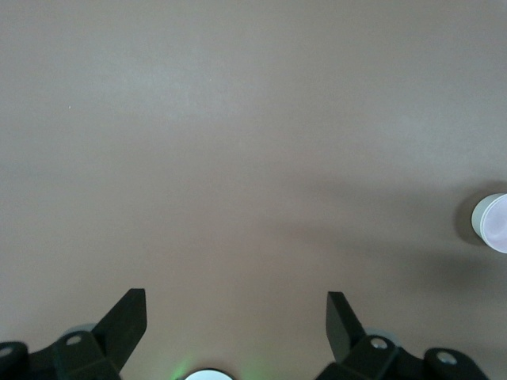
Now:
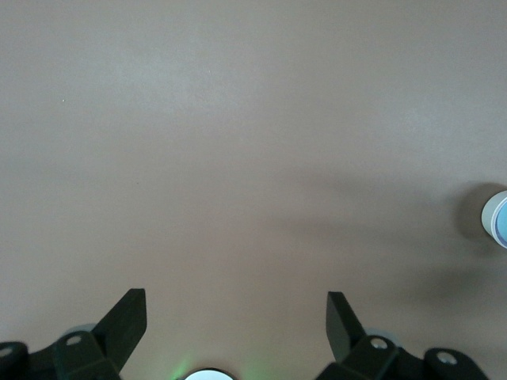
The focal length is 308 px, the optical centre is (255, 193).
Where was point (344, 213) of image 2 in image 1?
[340, 216]
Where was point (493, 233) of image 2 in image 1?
[482, 234]
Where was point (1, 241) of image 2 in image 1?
[6, 243]
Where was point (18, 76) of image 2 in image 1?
[27, 83]
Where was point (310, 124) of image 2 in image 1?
[306, 130]
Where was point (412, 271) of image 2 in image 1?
[406, 273]
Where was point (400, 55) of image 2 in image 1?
[392, 65]
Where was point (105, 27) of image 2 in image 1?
[111, 37]
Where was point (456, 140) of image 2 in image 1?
[446, 146]
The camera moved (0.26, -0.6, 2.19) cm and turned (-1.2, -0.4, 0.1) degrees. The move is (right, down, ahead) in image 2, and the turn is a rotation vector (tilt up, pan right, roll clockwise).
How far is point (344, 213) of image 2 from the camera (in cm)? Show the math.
Same point in image 1: (340, 216)
Lens distortion: small
Without the rotation = (340, 216) rotated by (1.2, 0.4, -0.1) degrees = (342, 209)
Parallax in y = 209 - 213 = -4 px, too small to triangulate
Estimated depth ≈ 60.6 cm
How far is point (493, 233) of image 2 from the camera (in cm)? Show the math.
Same point in image 1: (482, 234)
Lens distortion: small
Without the rotation = (482, 234) rotated by (1.2, 0.4, -0.1) degrees = (485, 227)
Parallax in x = 485 - 493 = -8 px, too small to triangulate
Estimated depth ≈ 56.2 cm
